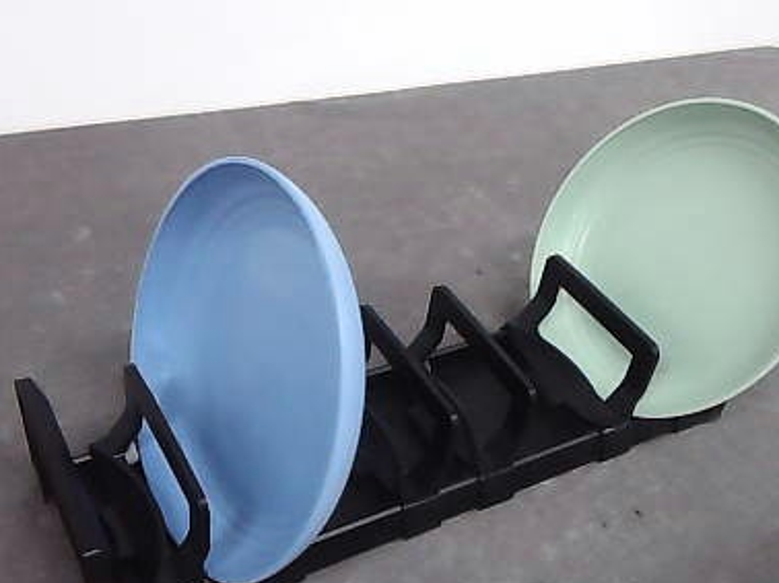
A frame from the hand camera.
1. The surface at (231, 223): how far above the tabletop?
The surface at (231, 223) is 14 cm above the tabletop.
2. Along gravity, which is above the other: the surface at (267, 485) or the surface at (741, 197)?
Of the surface at (267, 485) and the surface at (741, 197), the surface at (741, 197) is higher.
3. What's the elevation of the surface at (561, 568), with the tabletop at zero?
The surface at (561, 568) is 0 cm above the tabletop.
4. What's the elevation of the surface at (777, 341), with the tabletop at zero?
Relative to the tabletop, the height of the surface at (777, 341) is 10 cm.
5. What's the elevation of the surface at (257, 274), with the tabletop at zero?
Relative to the tabletop, the height of the surface at (257, 274) is 13 cm.
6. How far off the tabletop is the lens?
The camera is 41 cm above the tabletop.
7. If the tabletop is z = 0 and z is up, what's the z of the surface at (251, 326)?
Measured up from the tabletop, the surface at (251, 326) is at 10 cm.
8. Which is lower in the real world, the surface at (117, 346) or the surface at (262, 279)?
Of the surface at (117, 346) and the surface at (262, 279), the surface at (117, 346) is lower.
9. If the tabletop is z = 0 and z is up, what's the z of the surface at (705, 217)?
Measured up from the tabletop, the surface at (705, 217) is at 11 cm.
